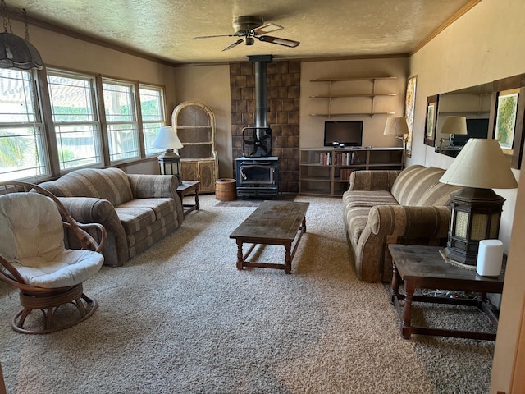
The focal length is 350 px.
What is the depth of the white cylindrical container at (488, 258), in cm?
201.8
